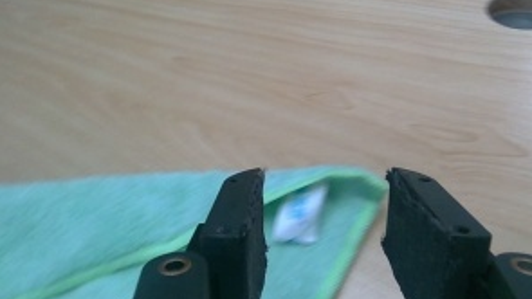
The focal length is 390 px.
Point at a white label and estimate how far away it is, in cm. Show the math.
Location: (300, 213)
Opposite edges: (279, 208), (320, 217)
Span in the image = √((320 − 279)² + (217 − 208)²) = 42 px
Actual span ≈ 2.2 cm
Depth = focal length × actual span / span in the image = 390 × 2.2 / 42 = 20.4 cm
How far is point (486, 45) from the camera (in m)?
0.257
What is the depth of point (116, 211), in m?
0.227
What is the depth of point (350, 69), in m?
0.267
